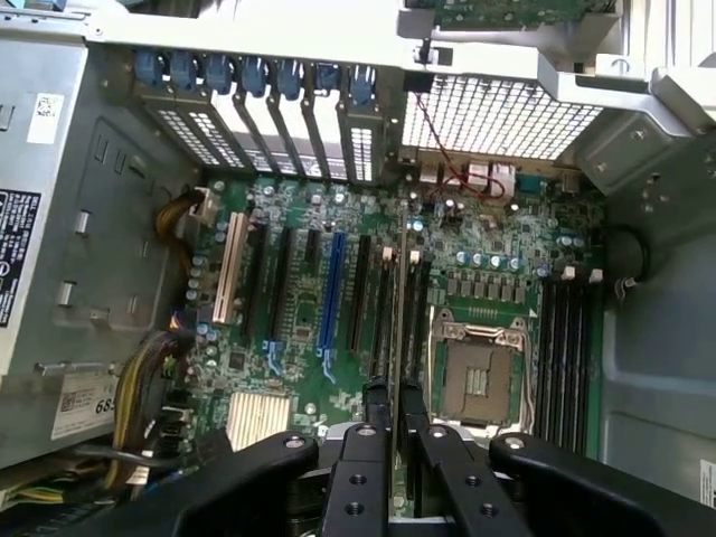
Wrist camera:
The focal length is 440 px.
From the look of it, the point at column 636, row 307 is 0.30 metres from the camera.
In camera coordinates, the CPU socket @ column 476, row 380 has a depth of 0.33 metres.
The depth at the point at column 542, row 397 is 0.32 metres.
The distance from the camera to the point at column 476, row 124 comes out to 0.28 metres.
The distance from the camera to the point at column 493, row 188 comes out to 0.32 metres.
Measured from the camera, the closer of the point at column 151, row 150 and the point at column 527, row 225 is the point at column 151, row 150.
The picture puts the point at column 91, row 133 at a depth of 0.23 metres.
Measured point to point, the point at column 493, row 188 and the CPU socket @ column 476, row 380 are 0.14 metres apart.
